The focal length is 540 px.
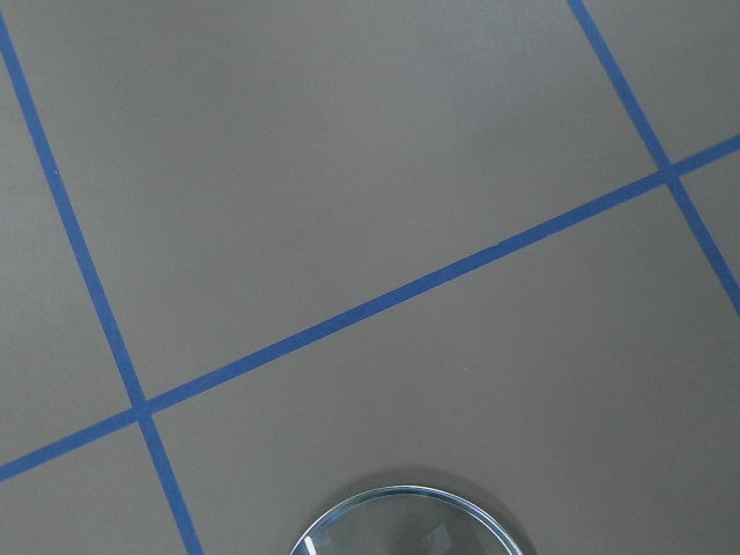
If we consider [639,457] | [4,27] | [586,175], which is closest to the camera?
[639,457]

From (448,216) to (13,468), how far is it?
34.5 centimetres

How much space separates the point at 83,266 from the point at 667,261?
1.332 ft

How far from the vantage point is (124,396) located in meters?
0.369

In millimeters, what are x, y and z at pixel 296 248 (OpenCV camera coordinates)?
(-52, -22, 377)

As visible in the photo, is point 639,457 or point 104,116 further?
point 104,116

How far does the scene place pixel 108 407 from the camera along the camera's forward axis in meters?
0.368

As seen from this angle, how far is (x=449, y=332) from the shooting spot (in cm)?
36.7

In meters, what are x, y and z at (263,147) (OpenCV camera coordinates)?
(-0.077, -0.095, 0.386)

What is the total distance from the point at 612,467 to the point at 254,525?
0.782ft

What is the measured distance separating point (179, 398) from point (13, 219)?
0.588 feet

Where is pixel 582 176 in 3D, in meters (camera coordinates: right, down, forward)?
(0.148, -0.072, 0.375)

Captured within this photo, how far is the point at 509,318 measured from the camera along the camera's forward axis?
366 millimetres

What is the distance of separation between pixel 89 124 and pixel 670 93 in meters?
0.419

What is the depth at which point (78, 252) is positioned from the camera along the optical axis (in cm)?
38.1

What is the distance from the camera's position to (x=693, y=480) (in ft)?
1.142

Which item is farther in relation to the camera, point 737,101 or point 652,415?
point 737,101

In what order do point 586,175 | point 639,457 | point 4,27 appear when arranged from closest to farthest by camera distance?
point 639,457 < point 586,175 < point 4,27

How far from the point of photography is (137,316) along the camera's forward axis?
14.76 inches

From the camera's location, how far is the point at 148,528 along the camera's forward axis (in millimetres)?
358

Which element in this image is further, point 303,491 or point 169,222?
point 169,222

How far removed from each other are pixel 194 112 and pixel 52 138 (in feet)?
0.350

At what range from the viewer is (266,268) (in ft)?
1.233
